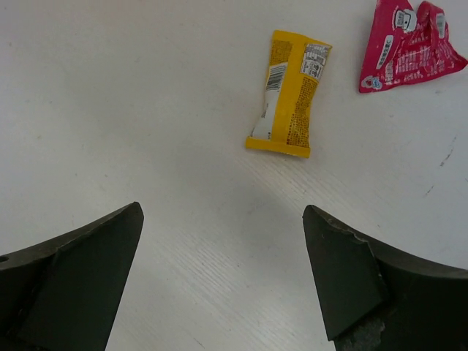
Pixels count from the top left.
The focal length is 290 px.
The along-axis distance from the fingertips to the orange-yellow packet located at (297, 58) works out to twenty centimetres.
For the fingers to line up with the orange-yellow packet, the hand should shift seven centimetres right.
